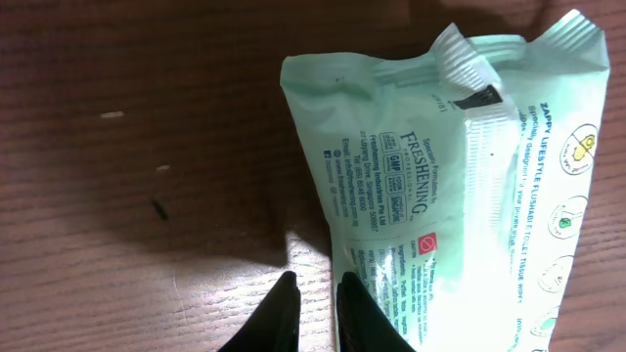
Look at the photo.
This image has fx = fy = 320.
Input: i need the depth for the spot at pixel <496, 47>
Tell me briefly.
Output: The spot at pixel <496, 47> sits 8.9 cm from the camera.
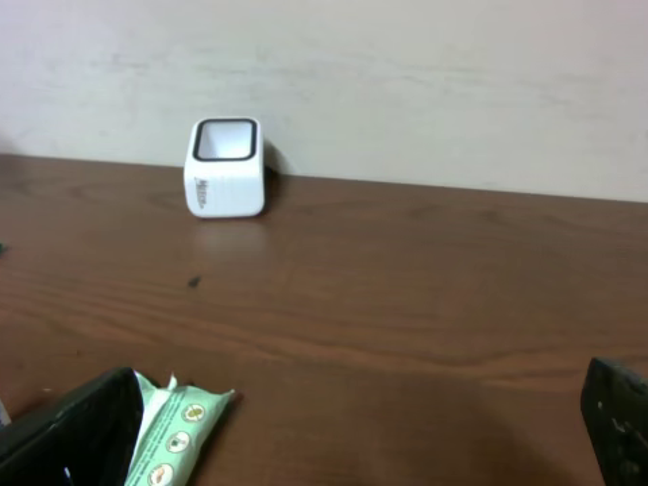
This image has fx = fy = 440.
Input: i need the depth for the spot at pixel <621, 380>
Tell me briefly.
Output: The spot at pixel <621, 380> sits 7.9 cm from the camera.
